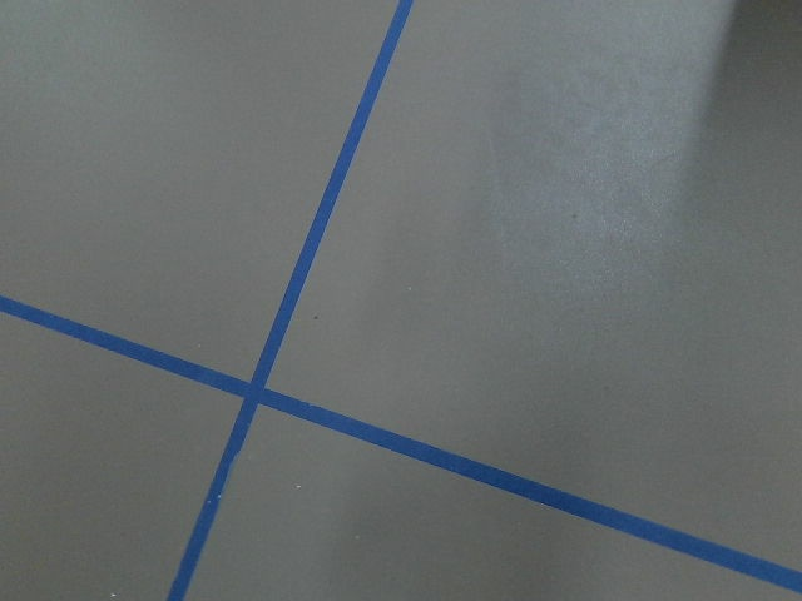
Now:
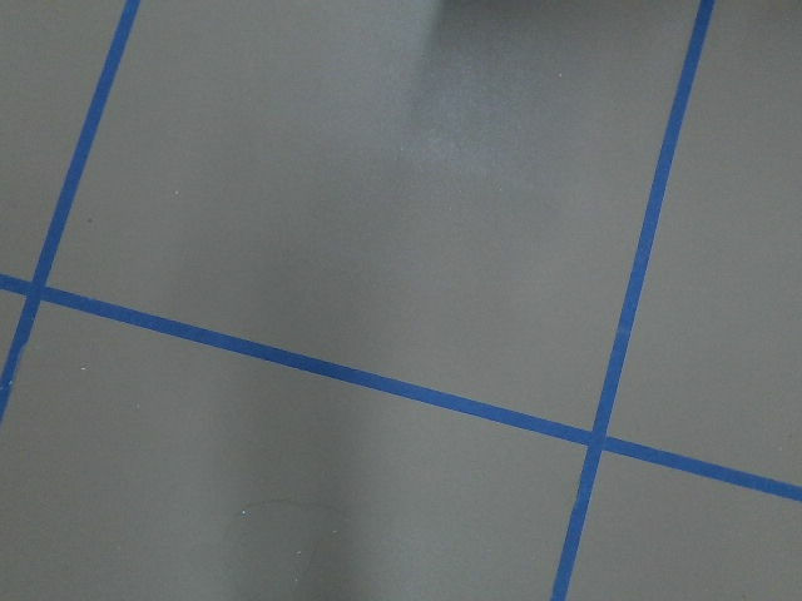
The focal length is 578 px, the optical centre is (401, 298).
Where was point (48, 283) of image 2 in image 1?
[267, 385]
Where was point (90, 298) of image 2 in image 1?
[310, 404]
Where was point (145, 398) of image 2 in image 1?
[365, 528]
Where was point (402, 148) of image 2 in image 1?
[674, 241]
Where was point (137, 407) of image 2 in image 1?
[354, 538]
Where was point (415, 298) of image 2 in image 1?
[699, 425]
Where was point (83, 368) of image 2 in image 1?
[297, 485]
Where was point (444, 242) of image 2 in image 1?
[734, 355]
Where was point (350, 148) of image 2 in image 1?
[609, 241]
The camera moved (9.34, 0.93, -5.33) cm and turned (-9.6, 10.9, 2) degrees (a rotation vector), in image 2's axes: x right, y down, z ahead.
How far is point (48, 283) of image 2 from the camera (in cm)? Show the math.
In image 1: (267, 385)
Lens distortion: small
Corrected for the turn = (267, 385) rotated by (9.6, -10.9, -2) degrees = (148, 297)
Parallax in x = 148 - 48 = 100 px
Pixels from centre = 148 - 401 = -253 px
Depth = (focal length * move right - pixels from centre * move ahead) / parallax = (578 * 9.34 - (-253) * (-5.33)) / 100 = (5398.52 - 1348.49) / 100 = 4050.03 / 100 = 40.5 cm
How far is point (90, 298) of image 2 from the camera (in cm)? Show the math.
In image 1: (310, 404)
Lens distortion: small
Corrected for the turn = (310, 404) rotated by (9.6, -10.9, -2) degrees = (197, 314)
Parallax in x = 197 - 90 = 107 px
Pixels from centre = 197 - 401 = -204 px
Depth = (focal length * move right - pixels from centre * move ahead) / parallax = (578 * 9.34 - (-204) * (-5.33)) / 107 = (5398.52 - 1087.32) / 107 = 4311.2 / 107 = 40.3 cm
